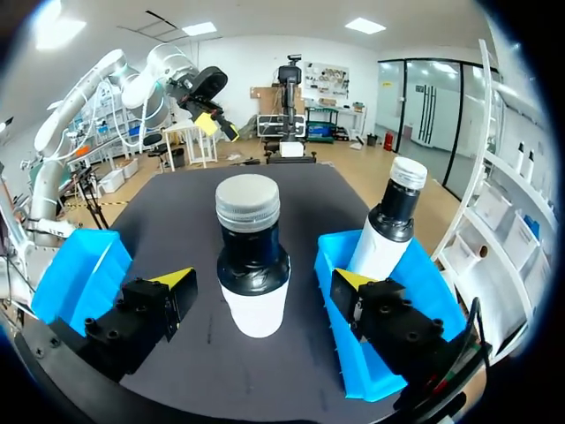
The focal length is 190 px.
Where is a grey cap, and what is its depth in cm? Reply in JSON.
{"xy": [248, 203], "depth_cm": 10.1}
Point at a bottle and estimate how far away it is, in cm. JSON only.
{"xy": [253, 264], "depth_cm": 12.5}
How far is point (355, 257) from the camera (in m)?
0.232
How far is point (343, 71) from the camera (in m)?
3.267
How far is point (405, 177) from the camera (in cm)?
14.1
